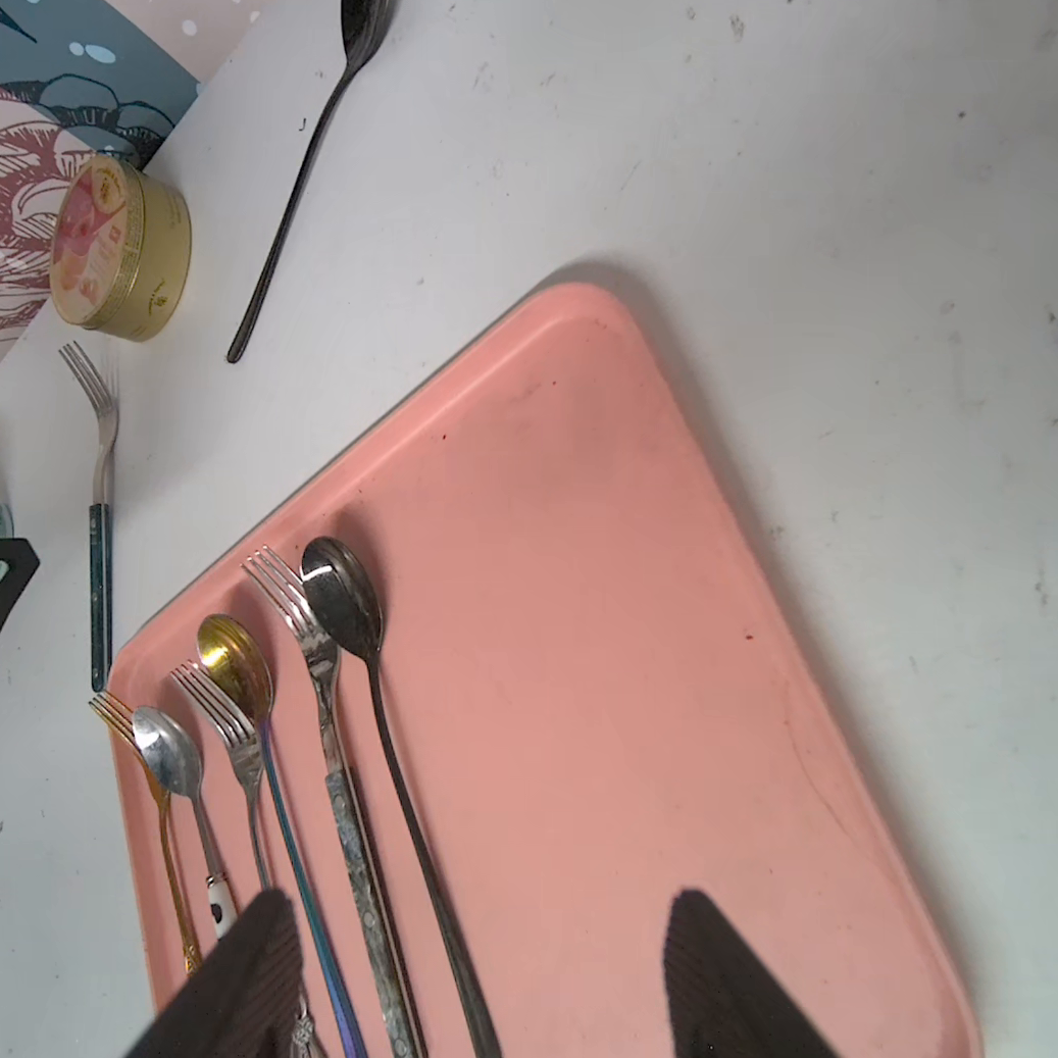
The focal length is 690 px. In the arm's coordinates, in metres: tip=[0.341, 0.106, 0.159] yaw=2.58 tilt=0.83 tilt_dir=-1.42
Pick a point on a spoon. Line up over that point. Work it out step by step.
Spoon: pixel (336, 577)
Going straight down, the gripper lands at: (756, 763)
Gap right in the picture ≈ -0.168 m
Gap up in the picture ≈ 0.059 m
Picture right, in the arm's axes = (cos(yaw), sin(yaw)) = (cos(2.58), sin(2.58)) = (-0.846, 0.533)
Picture up, in the arm's axes = (-sin(yaw), cos(yaw)) = (-0.533, -0.846)
Move = gap right · picture right + gap up · picture up = -0.168 · (-0.846, 0.533) + 0.059 · (-0.533, -0.846) = (0.111, -0.139) m
Target = tip + move = (0.341, 0.106) + (0.111, -0.139) = (0.452, -0.033) m
Length of the move = √(0.111² + (-0.139)²) = 0.178 m
Lined up before moving (within 0.02 m)? 0.178 ≥ 0.02, so no
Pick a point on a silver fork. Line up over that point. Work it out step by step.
Silver fork: pixel (274, 577)
Going straight down, the gripper lands at: (756, 763)
Gap right in the picture ≈ -0.218 m
Gap up in the picture ≈ 0.060 m
Picture right, in the arm's axes = (cos(yaw), sin(yaw)) = (cos(2.58), sin(2.58)) = (-0.846, 0.533)
Picture up, in the arm's axes = (-sin(yaw), cos(yaw)) = (-0.533, -0.846)
Move = gap right · picture right + gap up · picture up = -0.218 · (-0.846, 0.533) + 0.060 · (-0.533, -0.846) = (0.152, -0.167) m
Target = tip + move = (0.341, 0.106) + (0.152, -0.167) = (0.493, -0.061) m
Length of the move = √(0.152² + (-0.167)²) = 0.226 m
Lined up before moving (within 0.02 m)? 0.226 ≥ 0.02, so no
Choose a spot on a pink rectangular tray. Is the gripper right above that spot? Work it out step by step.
Pink rectangular tray: pixel (525, 497)
Going straight down, the gripper lands at: (756, 763)
Gap right in the picture ≈ -0.083 m
Gap up in the picture ≈ 0.086 m
Picture right, in the arm's axes = (cos(yaw), sin(yaw)) = (cos(2.58), sin(2.58)) = (-0.846, 0.533)
Picture up, in the arm's axes = (-sin(yaw), cos(yaw)) = (-0.533, -0.846)
Move = gap right · picture right + gap up · picture up = -0.083 · (-0.846, 0.533) + 0.086 · (-0.533, -0.846) = (0.024, -0.117) m
Target = tip + move = (0.341, 0.106) + (0.024, -0.117) = (0.365, -0.011) m
Length of the move = √(0.024² + (-0.117)²) = 0.119 m
Lined up (within 0.02 m)? 0.119 ≥ 0.02, so no
